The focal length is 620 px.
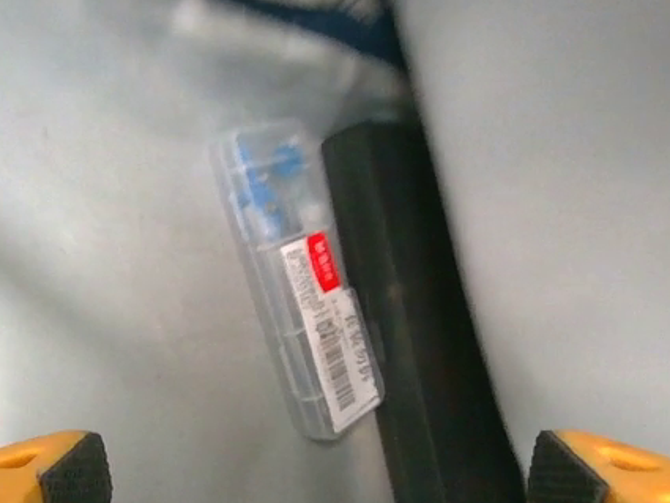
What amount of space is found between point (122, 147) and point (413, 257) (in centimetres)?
12.4

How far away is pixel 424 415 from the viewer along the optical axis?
9.89 inches

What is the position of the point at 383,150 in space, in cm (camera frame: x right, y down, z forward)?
(2.0, -4.2, 25.8)

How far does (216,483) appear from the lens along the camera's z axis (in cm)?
21.2

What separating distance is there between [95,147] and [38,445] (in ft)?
0.43

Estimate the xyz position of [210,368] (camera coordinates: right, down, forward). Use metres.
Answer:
(-0.044, 0.041, 0.218)

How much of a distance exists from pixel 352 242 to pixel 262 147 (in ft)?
0.17

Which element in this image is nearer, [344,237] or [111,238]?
[111,238]

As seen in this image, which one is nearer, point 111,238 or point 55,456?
point 55,456

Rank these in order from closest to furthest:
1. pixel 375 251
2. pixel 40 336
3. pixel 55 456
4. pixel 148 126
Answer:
pixel 55 456, pixel 40 336, pixel 148 126, pixel 375 251

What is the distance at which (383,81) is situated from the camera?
27.9 cm

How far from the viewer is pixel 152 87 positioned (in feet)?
0.70

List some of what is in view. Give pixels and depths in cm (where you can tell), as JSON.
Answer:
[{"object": "black oblong box", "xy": [421, 382], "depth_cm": 25.3}, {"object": "clear plastic case", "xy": [295, 279]}]

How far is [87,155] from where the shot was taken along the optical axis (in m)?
0.19

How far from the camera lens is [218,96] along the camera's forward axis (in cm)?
23.4

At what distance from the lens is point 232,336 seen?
0.748 ft

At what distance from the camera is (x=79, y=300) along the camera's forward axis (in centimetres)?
18.4
